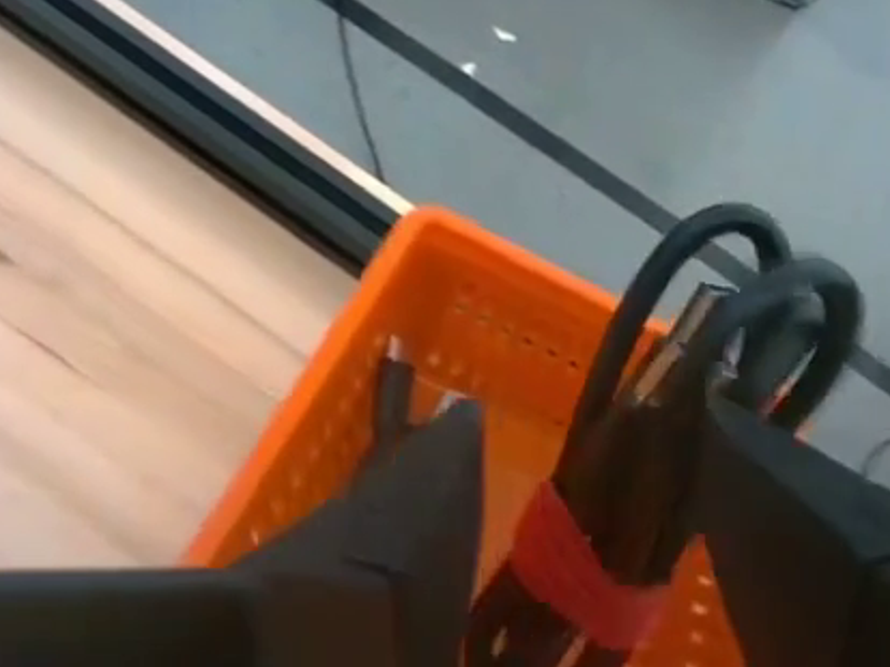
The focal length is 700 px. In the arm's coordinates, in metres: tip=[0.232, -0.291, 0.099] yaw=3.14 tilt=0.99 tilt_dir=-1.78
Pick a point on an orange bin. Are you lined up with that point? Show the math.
Orange bin: at (409, 315)
Where the gripper would land if it went straight down: (586, 432)
Error right in the picture: about -0.024 m
Error up in the picture: about 0.057 m
Picture right, in the arm's axes = (cos(yaw), sin(yaw)) = (cos(3.14), sin(3.14)) = (-1.000, 0.002)
Picture up, in the arm's axes = (-sin(yaw), cos(yaw)) = (-0.002, -1.000)
Move = error right * picture right + error up * picture up = -0.024 * (-1.000, 0.002) + 0.057 * (-0.002, -1.000) = (0.024, -0.057) m
Goal = tip + move = (0.232, -0.291) + (0.024, -0.057) = (0.256, -0.348) m
Length of the move = sqrt(0.024^2 + (-0.057)^2) = 0.062 m
Lined up (within 0.02 m)? 0.062 >= 0.02, so no
